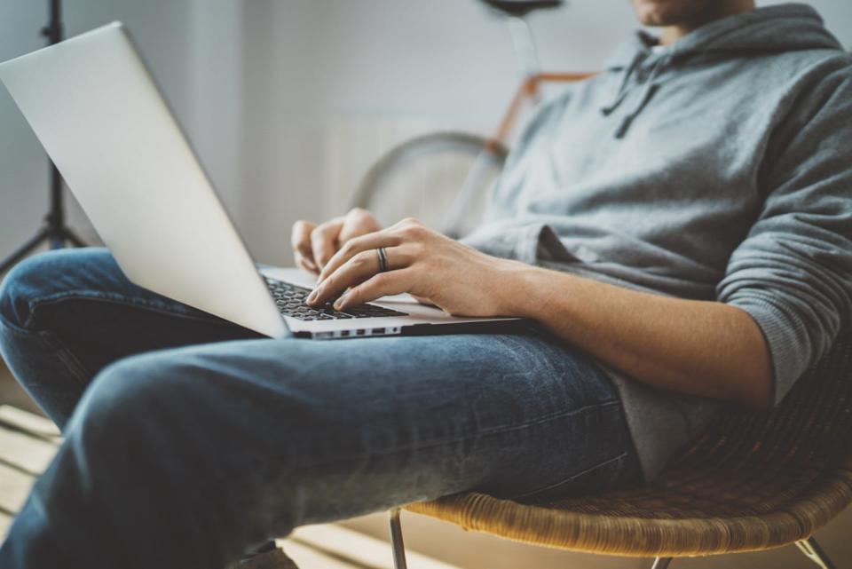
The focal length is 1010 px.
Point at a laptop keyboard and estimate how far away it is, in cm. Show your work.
Position in the image: (306, 312)
Endpoints: (272, 296), (407, 314)
Size in pixels = √((407 - 272)² + (314 - 296)²) = 136 px
Real size ≈ 12.1 cm
Distance = focal length × real size / size in pixels = 1010 × 12.1 / 136 = 89.9 cm
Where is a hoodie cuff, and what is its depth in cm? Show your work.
Position in the image: (779, 342)
Endpoints: (760, 298), (795, 382)
Size in pixels = √((795 - 760)² + (382 - 298)²) = 91 px
Real size ≈ 8.1 cm
Distance = focal length × real size / size in pixels = 1010 × 8.1 / 91 = 89.9 cm
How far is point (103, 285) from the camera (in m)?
1.029
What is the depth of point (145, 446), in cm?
64.7
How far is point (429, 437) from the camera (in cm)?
73.9
